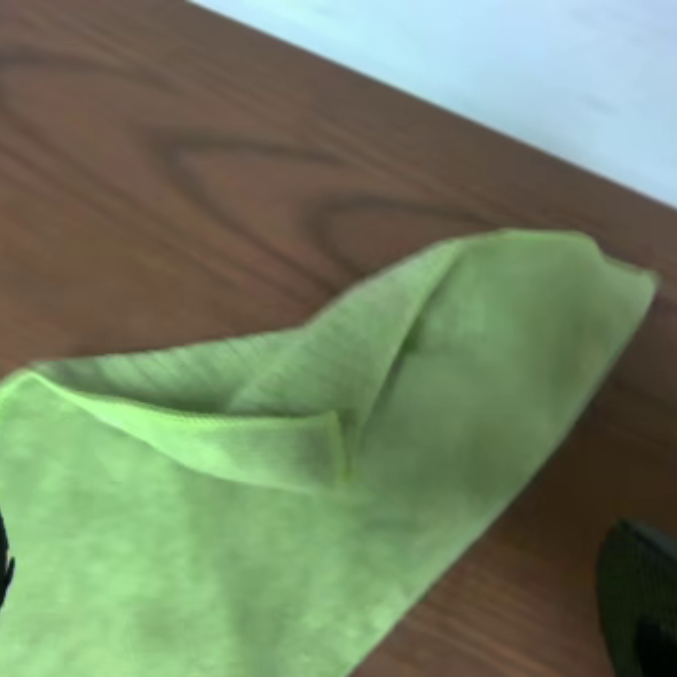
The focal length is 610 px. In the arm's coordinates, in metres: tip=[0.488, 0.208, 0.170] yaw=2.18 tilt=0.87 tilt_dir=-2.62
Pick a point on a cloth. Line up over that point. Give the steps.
Cloth: pixel (243, 486)
Spot straight below the gripper: (258, 595)
Error right in the picture ≈ -0.007 m
Error up in the picture ≈ 0.044 m
Picture right, in the arm's axes = (cos(yaw), sin(yaw)) = (cos(2.18), sin(2.18)) = (-0.572, 0.820)
Picture up, in the arm's axes = (-sin(yaw), cos(yaw)) = (-0.820, -0.572)
Move = error right × picture right + error up × picture up = -0.007 × (-0.572, 0.820) + 0.044 × (-0.820, -0.572) = (-0.032, -0.031) m
Target = tip + move = (0.488, 0.208) + (-0.032, -0.031) = (0.456, 0.177) m
Length of the move = √((-0.032)² + (-0.031)²) = 0.045 m
Already lined up (within 0.02 m)? 0.045 ≥ 0.02, so no
